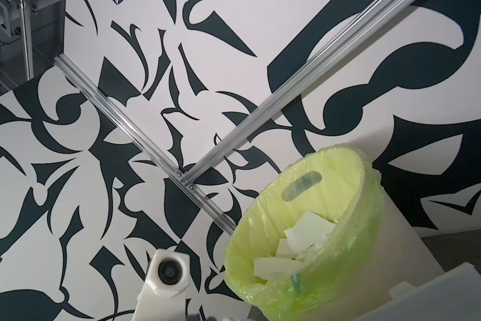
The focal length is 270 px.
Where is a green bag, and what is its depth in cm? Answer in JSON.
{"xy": [332, 184], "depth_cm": 48.6}
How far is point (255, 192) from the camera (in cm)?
78.4
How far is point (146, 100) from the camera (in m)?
0.763
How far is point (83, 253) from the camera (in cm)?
70.7
